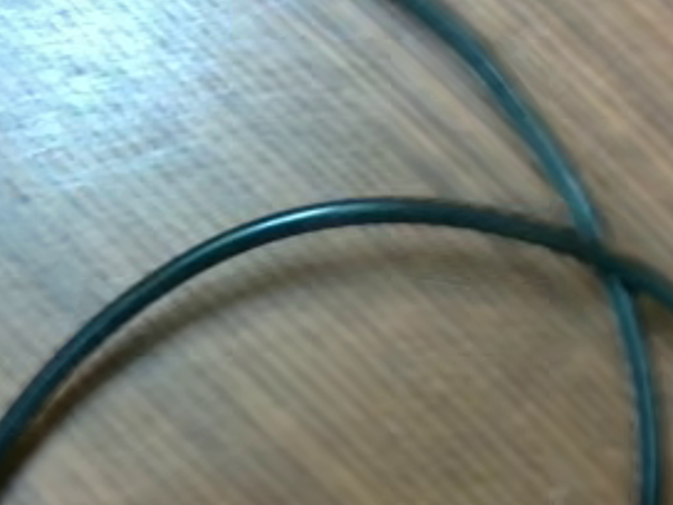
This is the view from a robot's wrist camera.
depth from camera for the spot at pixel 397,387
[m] Approximately 0.109 m.
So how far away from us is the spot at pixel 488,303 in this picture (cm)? Approximately 10.9 cm.
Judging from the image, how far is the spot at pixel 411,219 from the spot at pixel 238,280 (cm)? Approximately 2.5 cm.
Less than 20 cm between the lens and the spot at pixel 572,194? Yes.
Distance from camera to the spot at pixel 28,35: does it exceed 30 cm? No.
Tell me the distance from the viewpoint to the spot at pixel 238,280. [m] Approximately 0.112 m.
